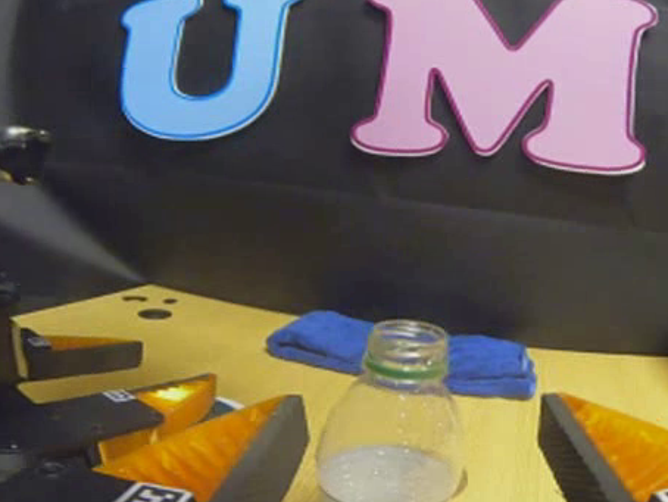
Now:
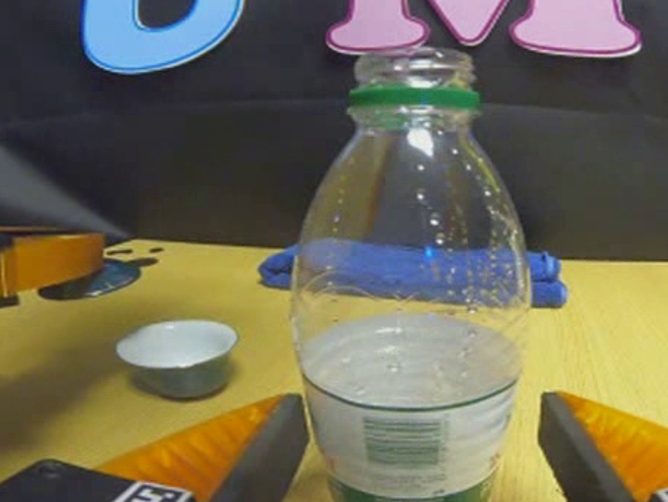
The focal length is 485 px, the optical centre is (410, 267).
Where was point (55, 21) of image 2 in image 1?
[95, 67]
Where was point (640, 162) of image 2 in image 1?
[629, 272]
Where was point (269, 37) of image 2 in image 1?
[298, 121]
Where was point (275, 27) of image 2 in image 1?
[305, 112]
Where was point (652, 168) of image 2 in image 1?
[640, 278]
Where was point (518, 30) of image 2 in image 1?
[531, 142]
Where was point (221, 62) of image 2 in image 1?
[251, 140]
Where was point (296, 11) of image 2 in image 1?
[326, 97]
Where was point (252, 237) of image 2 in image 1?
[260, 299]
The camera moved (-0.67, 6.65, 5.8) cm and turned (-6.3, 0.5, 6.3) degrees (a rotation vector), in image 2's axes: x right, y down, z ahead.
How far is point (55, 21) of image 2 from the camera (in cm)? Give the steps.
Same point in image 1: (95, 67)
Lens distortion: too large to triangulate
Depth ≈ 56.8 cm
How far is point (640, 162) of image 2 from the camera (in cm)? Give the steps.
Same point in image 1: (629, 272)
Lens distortion: too large to triangulate
Depth ≈ 62.3 cm
